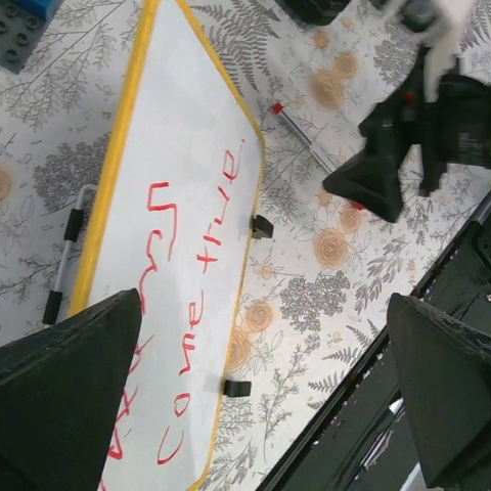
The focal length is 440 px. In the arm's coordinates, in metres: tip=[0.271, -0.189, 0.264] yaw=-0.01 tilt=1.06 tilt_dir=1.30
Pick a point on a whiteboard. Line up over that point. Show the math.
Whiteboard: pixel (169, 235)
Where the gripper would land: (174, 305)
Offset right in the image ~ -0.008 m
Offset up in the image ~ 0.040 m
Image right, in the arm's axes = (cos(yaw), sin(yaw)) = (cos(-0.01), sin(-0.01)) = (1.000, -0.010)
Image up, in the arm's axes = (-sin(yaw), cos(yaw)) = (0.010, 1.000)
Move = offset right * image right + offset up * image up = -0.008 * (1.000, -0.010) + 0.040 * (0.010, 1.000) = (-0.008, 0.040) m
Goal = tip + move = (0.271, -0.189) + (-0.008, 0.040) = (0.263, -0.149) m
Distance to move = sqrt((-0.008)**2 + 0.040**2) = 0.041 m
Lined up before moving (within 0.02 m)? 0.041 >= 0.02, so no
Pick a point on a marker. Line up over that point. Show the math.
Marker: pixel (322, 159)
Where the gripper would land: (174, 305)
Offset right in the image ~ 0.178 m
Offset up in the image ~ 0.154 m
Image right, in the arm's axes = (cos(yaw), sin(yaw)) = (cos(-0.01), sin(-0.01)) = (1.000, -0.010)
Image up, in the arm's axes = (-sin(yaw), cos(yaw)) = (0.010, 1.000)
Move = offset right * image right + offset up * image up = 0.178 * (1.000, -0.010) + 0.154 * (0.010, 1.000) = (0.180, 0.152) m
Goal = tip + move = (0.271, -0.189) + (0.180, 0.152) = (0.451, -0.037) m
Distance to move = sqrt(0.180**2 + 0.152**2) = 0.236 m
Lined up before moving (within 0.02 m)? 0.236 >= 0.02, so no
